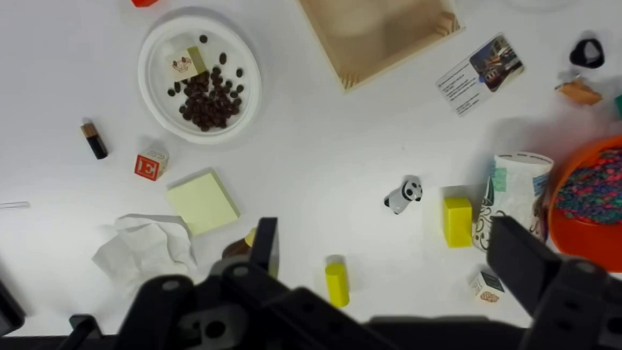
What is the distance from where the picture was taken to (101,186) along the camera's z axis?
576mm

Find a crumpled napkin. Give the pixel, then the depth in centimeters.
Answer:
(145, 248), 60.3 centimeters

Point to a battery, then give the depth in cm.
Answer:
(94, 140), 52.6 cm

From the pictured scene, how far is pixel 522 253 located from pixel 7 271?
818mm

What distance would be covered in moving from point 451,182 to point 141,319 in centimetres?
46.9

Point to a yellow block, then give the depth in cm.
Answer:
(457, 221), 49.7 cm

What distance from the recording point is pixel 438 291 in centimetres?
58.7

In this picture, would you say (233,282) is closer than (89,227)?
Yes

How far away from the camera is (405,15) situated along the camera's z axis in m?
0.427

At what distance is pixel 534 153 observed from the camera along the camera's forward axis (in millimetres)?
477

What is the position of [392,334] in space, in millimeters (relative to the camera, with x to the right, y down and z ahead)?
(19, 37, 90)

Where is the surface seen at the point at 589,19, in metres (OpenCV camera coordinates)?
(0.288, -0.162, 0.409)

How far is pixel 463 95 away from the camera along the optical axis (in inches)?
18.05

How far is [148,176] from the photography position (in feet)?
1.695

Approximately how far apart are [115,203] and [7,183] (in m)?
0.169

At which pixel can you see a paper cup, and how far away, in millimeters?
(518, 197), 432 millimeters

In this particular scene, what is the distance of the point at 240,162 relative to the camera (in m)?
0.532

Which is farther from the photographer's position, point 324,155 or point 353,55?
point 324,155

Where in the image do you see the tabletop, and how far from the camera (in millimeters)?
(309,159), 518 millimeters

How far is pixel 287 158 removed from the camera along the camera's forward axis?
0.521 metres

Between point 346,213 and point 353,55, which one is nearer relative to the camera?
point 353,55

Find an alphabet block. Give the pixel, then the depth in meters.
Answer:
(151, 165), 0.511 meters

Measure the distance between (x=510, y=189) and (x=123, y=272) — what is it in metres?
0.558
